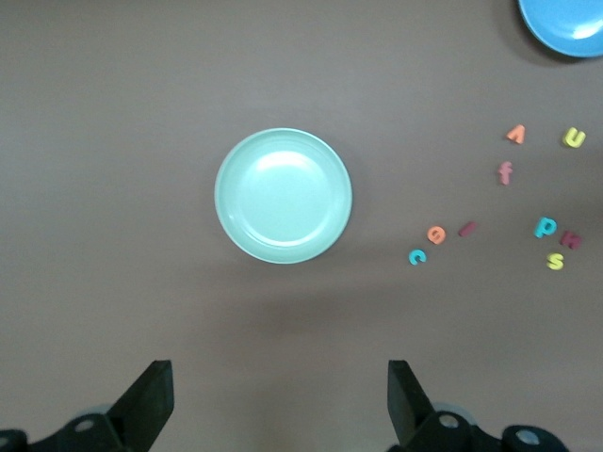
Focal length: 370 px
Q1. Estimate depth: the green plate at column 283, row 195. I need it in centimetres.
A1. 54.8

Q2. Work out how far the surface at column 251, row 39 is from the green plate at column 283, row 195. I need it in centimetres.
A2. 22.8

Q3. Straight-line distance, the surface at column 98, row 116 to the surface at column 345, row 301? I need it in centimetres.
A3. 46.7

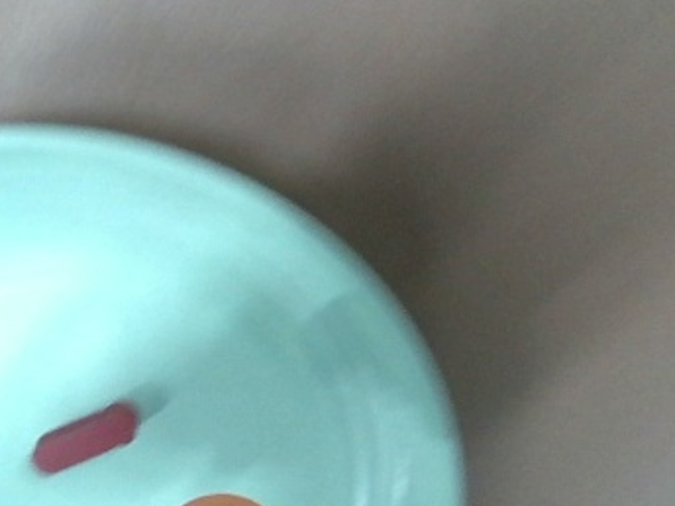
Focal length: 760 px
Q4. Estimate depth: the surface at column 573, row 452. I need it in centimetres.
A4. 21.9

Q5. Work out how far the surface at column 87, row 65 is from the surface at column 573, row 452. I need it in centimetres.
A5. 16.6

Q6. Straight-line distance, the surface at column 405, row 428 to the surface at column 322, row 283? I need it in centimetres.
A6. 4.3

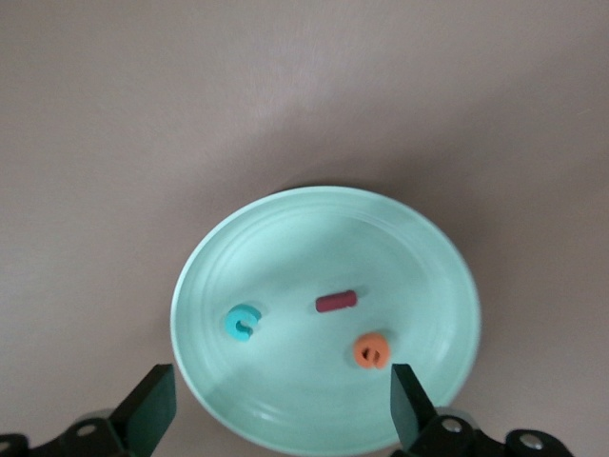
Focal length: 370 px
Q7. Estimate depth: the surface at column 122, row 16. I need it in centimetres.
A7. 20.8

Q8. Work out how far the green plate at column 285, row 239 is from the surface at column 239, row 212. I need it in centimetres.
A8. 3.9

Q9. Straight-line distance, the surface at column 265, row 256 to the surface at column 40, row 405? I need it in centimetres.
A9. 21.7

